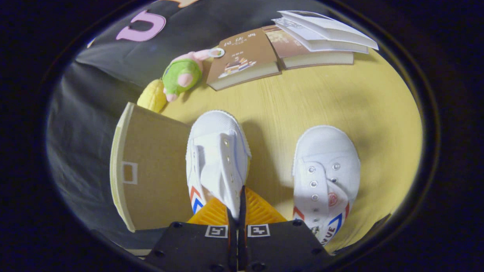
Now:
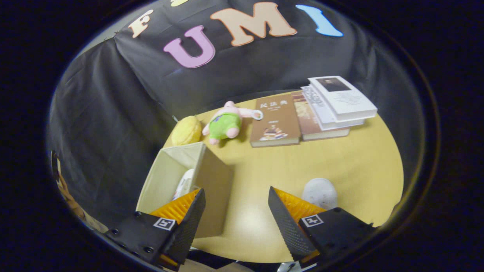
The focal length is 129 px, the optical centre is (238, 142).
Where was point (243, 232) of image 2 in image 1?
hidden
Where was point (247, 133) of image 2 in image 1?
[208, 75]
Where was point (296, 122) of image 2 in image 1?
[270, 48]
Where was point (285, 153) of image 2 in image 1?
[260, 89]
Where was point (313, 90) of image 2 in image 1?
[287, 20]
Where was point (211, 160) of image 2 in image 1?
[145, 122]
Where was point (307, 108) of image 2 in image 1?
[283, 34]
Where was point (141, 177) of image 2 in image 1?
hidden
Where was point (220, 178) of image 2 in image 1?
[170, 142]
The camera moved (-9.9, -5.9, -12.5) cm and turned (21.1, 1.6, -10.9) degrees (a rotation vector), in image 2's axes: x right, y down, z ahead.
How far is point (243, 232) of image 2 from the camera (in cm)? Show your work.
In image 1: hidden, so can't triangulate
Estimated depth ≈ 27.6 cm
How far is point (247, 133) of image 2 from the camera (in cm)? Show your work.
In image 1: (208, 75)
Lens distortion: too large to triangulate
Estimated depth ≈ 51.4 cm
